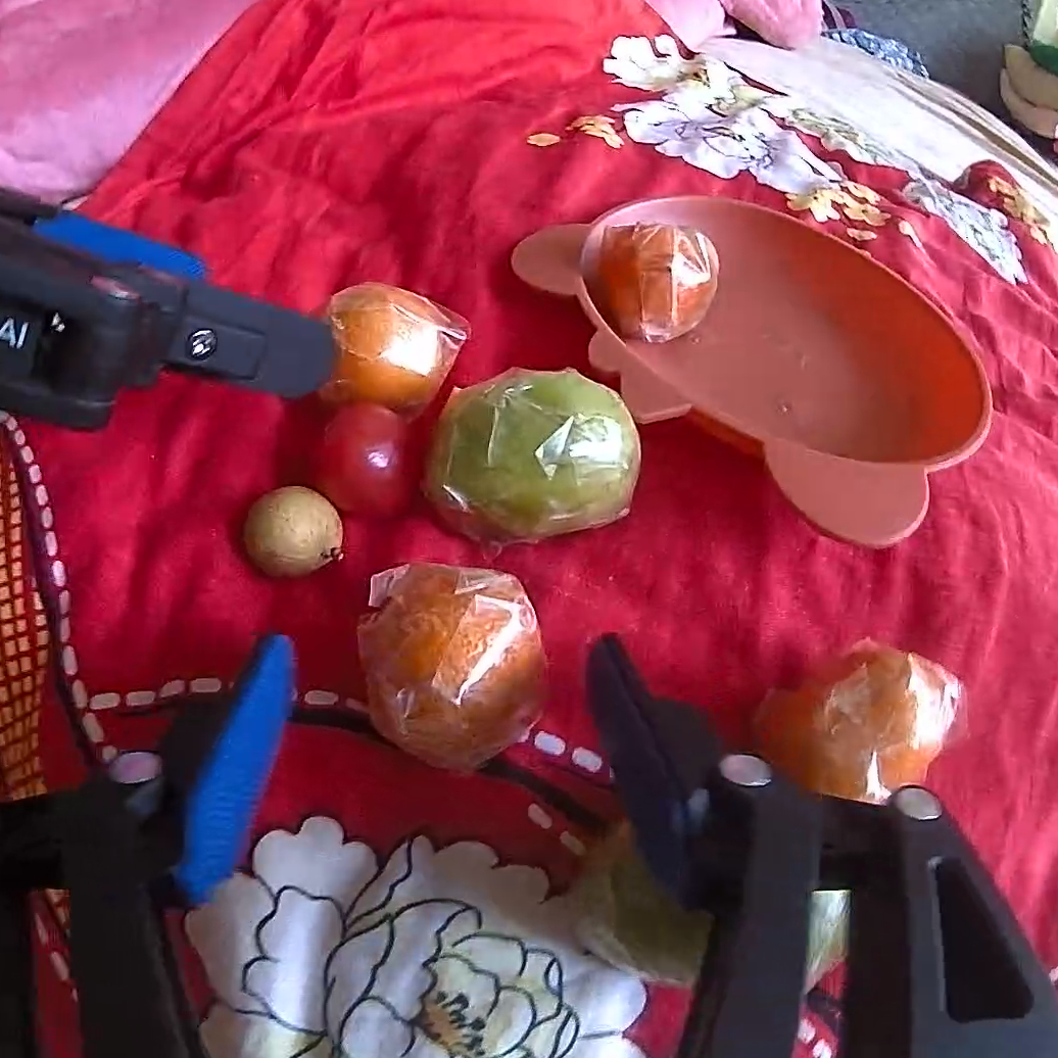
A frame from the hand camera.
### Which object would measure longer with a ruler, the small brown round fruit @ (290, 530) or the large wrapped green fruit @ (531, 452)?
the large wrapped green fruit

### Is the gripper opening of 2 inches too narrow to fit around the plastic-wrapped orange @ (449, 678)?
no

### For the large wrapped green fruit @ (531, 452), the stationary target, which direction must the salmon-pink oval tray @ (908, 391) be moved horizontally in the image?
left

### To get to the small brown round fruit @ (290, 530) in this view, which way must the large wrapped green fruit @ (531, 452) slide, left or right?
left

### Please state how far the red tomato-like fruit @ (365, 457) has to travel left/right, up/down and forward/back, in directions relative to the camera, to get to the plastic-wrapped orange @ (449, 678).
right by 0.8 inches / down by 1.6 inches / back by 1.9 inches

### Depth from the camera, the plastic-wrapped orange @ (449, 678) as reference: is the salmon-pink oval tray @ (908, 391) farther or closer?
farther

### Picture-wise, does getting the plastic-wrapped orange @ (449, 678) to the salmon-pink oval tray @ (908, 391) require moving it down or up?
up

